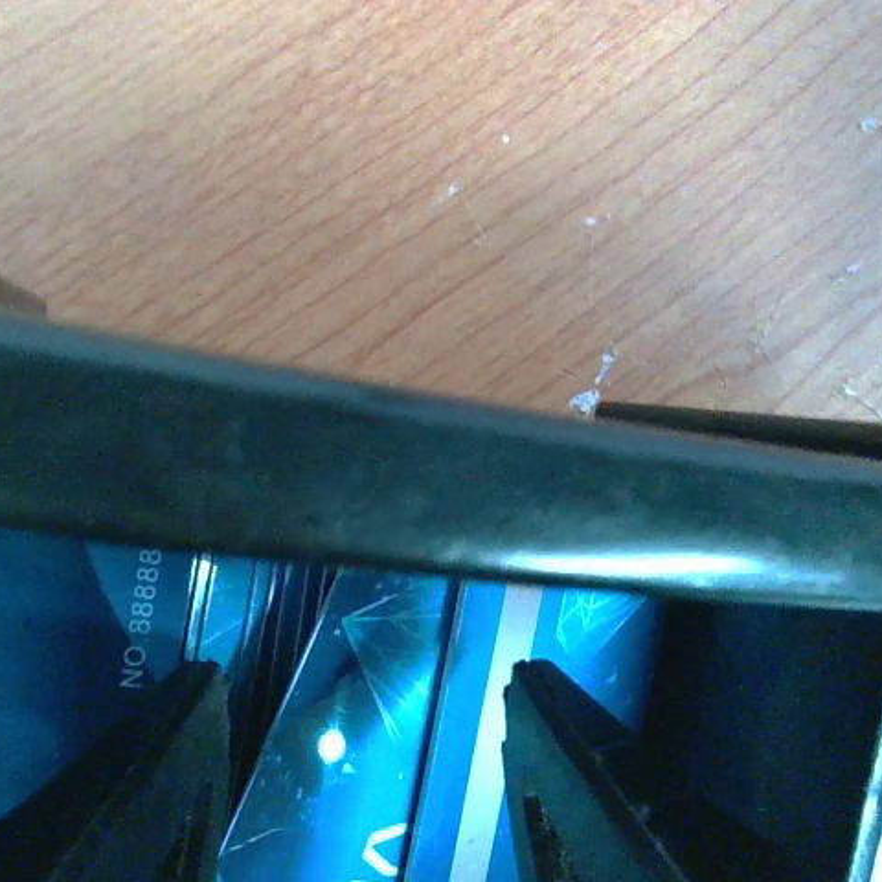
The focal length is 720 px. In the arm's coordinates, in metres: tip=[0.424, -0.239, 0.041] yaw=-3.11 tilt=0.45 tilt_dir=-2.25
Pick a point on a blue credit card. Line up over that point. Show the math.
Blue credit card: at (326, 813)
Where the gripper would land: (346, 679)
Offset right in the image ≈ -0.003 m
Offset up in the image ≈ -0.020 m
Image right, in the arm's axes = (cos(yaw), sin(yaw)) = (cos(-3.11), sin(-3.11)) = (-1.000, -0.032)
Image up, in the arm's axes = (-sin(yaw), cos(yaw)) = (0.032, -1.000)
Move = offset right · image right + offset up · image up = -0.003 · (-1.000, -0.032) + (-0.020) · (0.032, -1.000) = (0.002, 0.020) m
New position = tip + move = (0.424, -0.239) + (0.002, 0.020) = (0.426, -0.219) m
Distance to move = √(0.002² + 0.020²) = 0.02010 m
Lined up to begin with (within 0.02 m)? 0.02010 ≥ 0.02, so no
